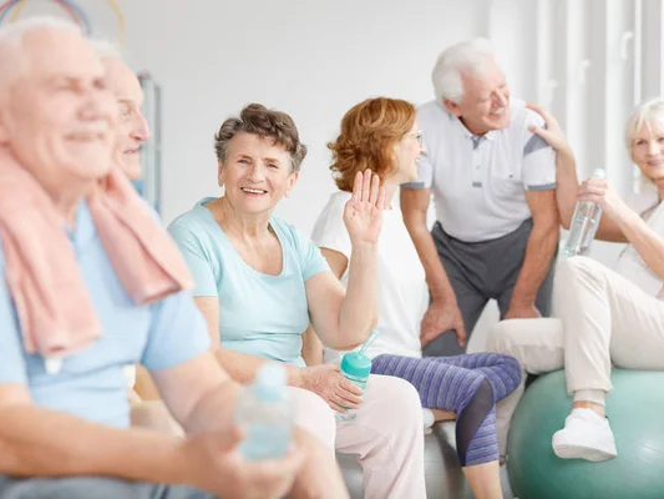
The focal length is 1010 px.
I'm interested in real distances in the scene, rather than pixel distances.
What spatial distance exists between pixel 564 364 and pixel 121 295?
175 cm

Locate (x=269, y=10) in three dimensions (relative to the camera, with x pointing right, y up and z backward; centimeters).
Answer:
(-35, 135, -571)

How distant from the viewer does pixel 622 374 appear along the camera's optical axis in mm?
2690

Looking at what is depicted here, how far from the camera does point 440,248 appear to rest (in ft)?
11.8

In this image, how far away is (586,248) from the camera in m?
3.30

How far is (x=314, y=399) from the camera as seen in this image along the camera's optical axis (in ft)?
6.37

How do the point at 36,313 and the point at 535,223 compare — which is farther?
the point at 535,223

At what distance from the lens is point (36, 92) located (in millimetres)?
1178

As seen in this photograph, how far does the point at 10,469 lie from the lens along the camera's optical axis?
110cm

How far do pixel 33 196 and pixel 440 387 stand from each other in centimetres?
151

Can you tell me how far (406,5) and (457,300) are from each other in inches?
107

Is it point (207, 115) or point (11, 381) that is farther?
point (207, 115)

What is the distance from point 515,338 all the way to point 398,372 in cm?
52

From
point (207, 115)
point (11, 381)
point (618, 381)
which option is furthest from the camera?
point (207, 115)

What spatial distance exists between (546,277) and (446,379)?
3.68 feet

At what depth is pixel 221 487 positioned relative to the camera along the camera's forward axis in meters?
1.04

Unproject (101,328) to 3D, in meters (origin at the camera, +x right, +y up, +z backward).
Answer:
(-0.27, -0.09, -1.18)

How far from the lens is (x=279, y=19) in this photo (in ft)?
18.7

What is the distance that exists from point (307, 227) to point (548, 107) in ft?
4.79

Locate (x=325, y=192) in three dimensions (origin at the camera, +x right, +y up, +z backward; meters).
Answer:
(-0.03, 0.32, -5.66)

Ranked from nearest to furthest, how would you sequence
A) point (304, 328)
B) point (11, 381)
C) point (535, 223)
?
point (11, 381), point (304, 328), point (535, 223)

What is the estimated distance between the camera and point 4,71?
118 centimetres

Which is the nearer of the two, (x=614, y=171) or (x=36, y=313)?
(x=36, y=313)
